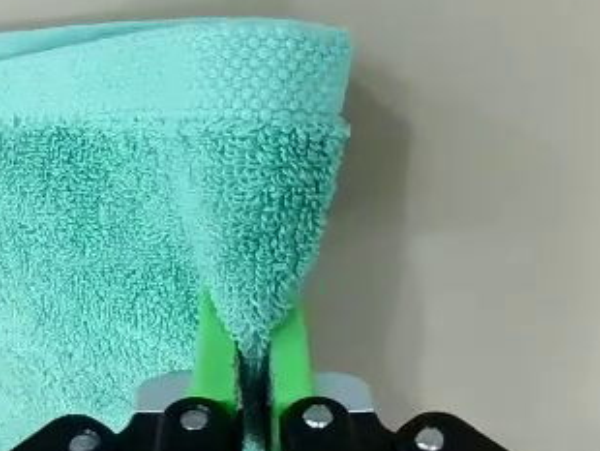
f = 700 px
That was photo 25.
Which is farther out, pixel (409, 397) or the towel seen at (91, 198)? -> Pixel (409, 397) is deeper.
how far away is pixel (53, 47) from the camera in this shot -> Somewhere near 17.7 centimetres.
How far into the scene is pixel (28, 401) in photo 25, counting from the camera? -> 18.7 centimetres or so.
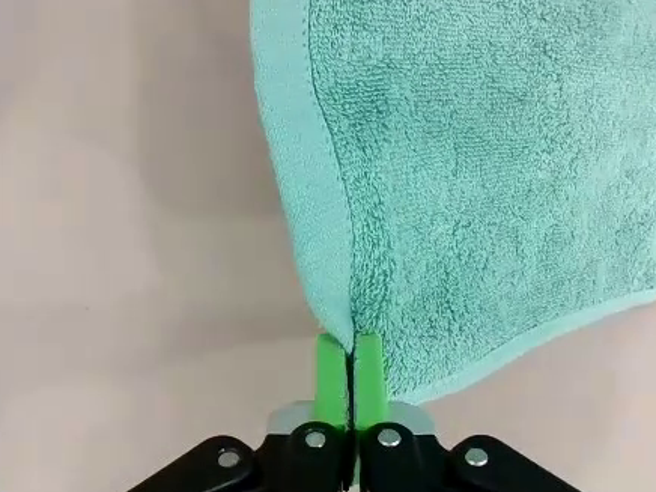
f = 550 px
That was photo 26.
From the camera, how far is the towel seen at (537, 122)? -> I'd estimate 18.3 centimetres.
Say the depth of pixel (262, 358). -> It's roughly 22.5 centimetres from the lens.
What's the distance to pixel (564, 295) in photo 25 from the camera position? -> Pixel (564, 295) in photo 25 sits about 18.5 centimetres away.
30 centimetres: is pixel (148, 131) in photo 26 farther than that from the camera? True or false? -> False.
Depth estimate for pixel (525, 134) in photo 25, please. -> Estimated at 17.5 centimetres.
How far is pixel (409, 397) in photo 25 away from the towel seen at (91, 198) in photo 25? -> Roughly 10.8 centimetres in a straight line.
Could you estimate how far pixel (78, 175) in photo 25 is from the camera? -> Estimated at 16.4 centimetres.
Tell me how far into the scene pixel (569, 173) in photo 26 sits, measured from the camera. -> Its depth is about 19.4 centimetres.
